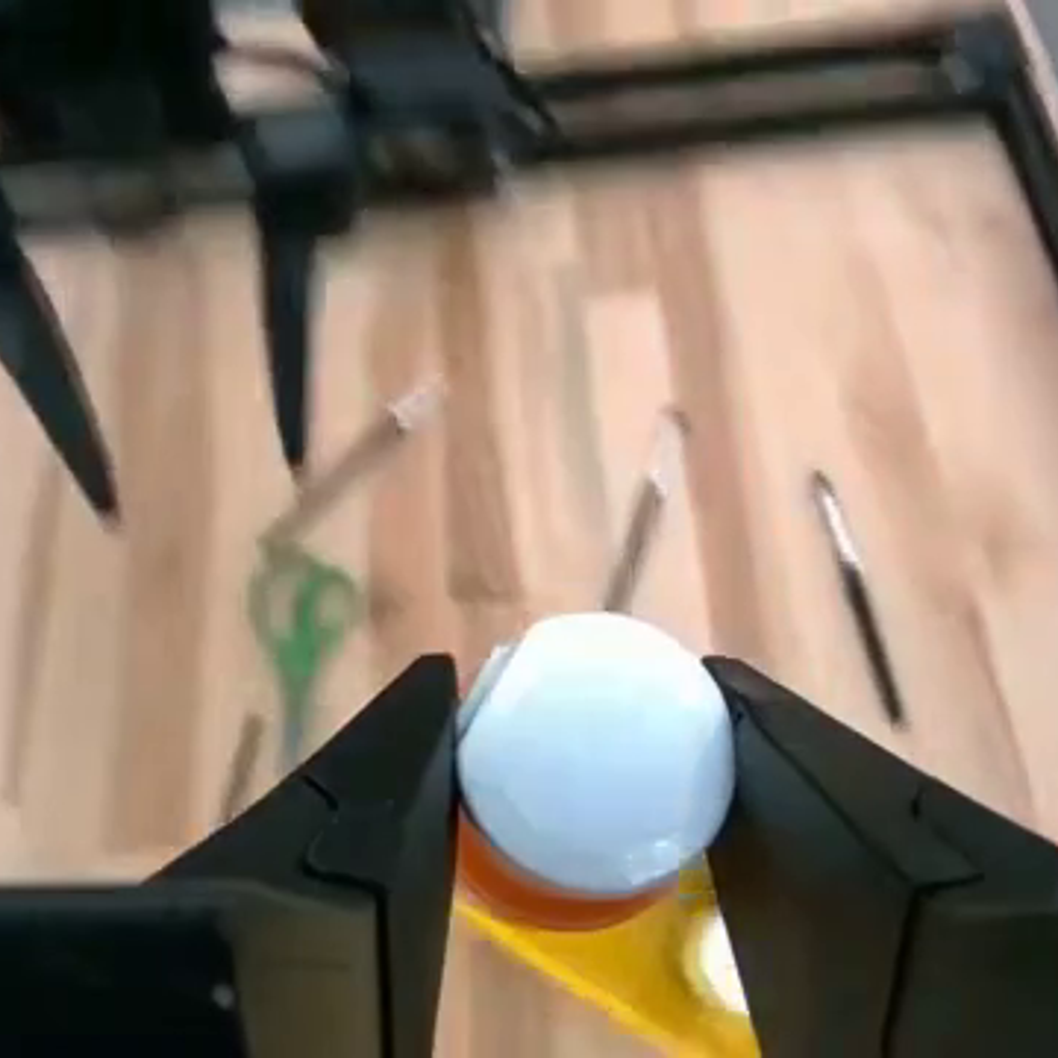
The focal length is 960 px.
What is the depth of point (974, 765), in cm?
44.2
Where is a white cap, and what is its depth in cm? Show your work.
Position in the image: (598, 724)
Opposite edges: (596, 612), (596, 894)
Span in the image = 894 - 612 = 282 px
True span ~ 2.6 cm
Depth = focal length * true span / span in the image = 960 * 2.6 / 282 = 8.9 cm
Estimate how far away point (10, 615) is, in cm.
51.6
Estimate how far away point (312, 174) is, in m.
0.22
